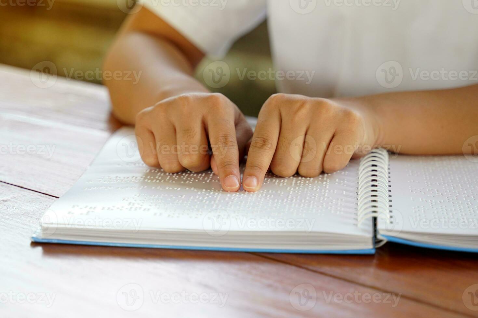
Seen from the camera, the spiral binding lies at a depth of 503mm.
The open book page at pixel (203, 199) sits 498mm from the camera.
The camera is separated from the spot at (333, 135) by 537mm.
By my estimate, the spot at (221, 239) is 462mm from the camera.
The estimated depth of the spot at (341, 231) from the camera is 450mm.
Looking through the camera, the spot at (4, 143) is about 633mm away.
